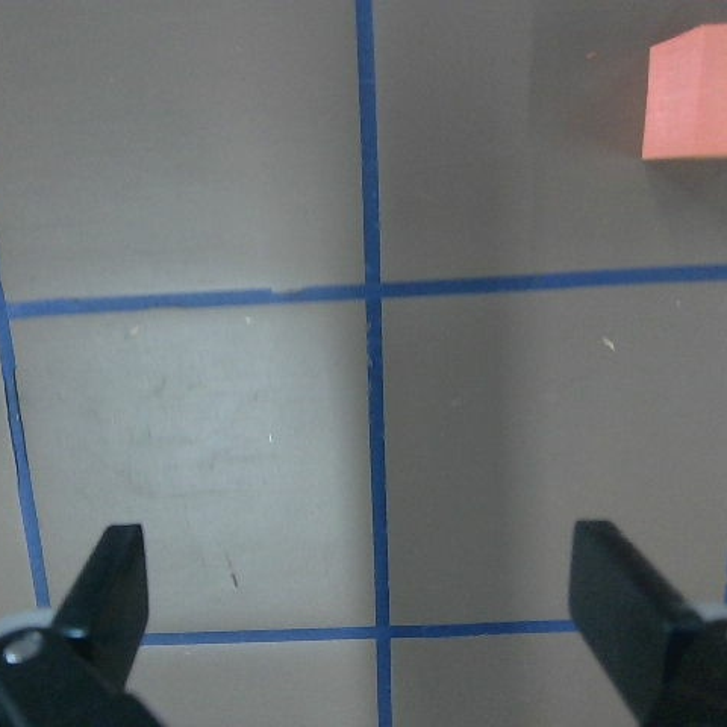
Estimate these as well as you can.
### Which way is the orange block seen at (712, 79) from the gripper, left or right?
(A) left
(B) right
B

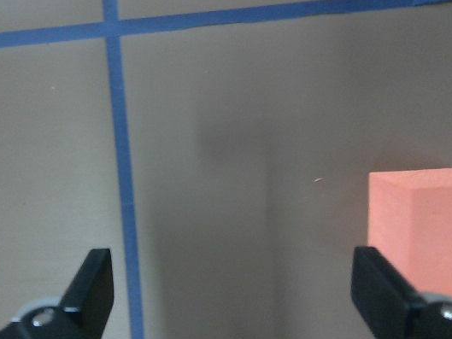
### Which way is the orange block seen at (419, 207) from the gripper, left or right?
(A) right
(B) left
A

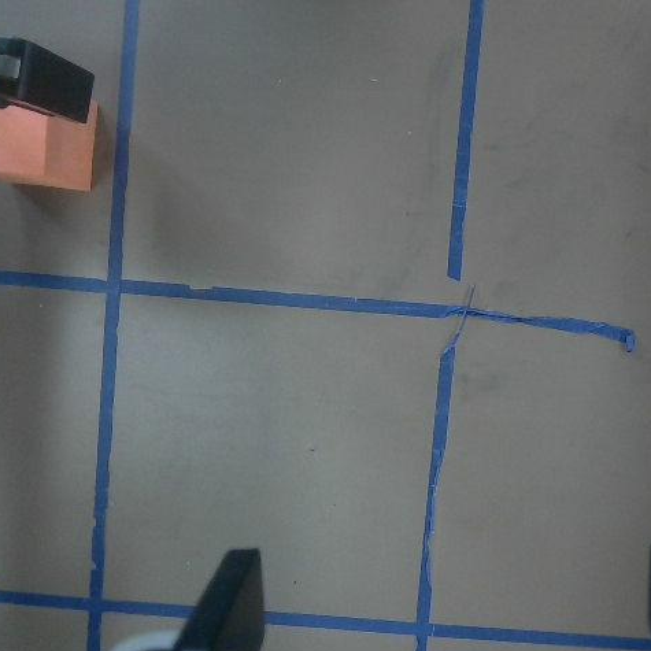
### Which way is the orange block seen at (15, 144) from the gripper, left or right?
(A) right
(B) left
B

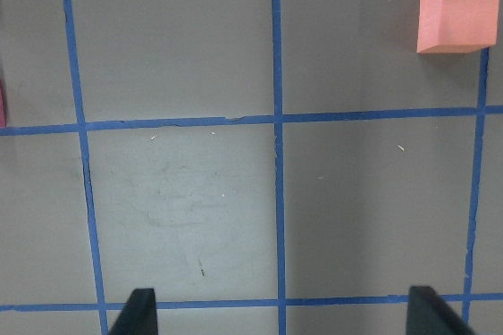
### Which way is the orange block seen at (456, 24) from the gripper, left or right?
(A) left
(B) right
B

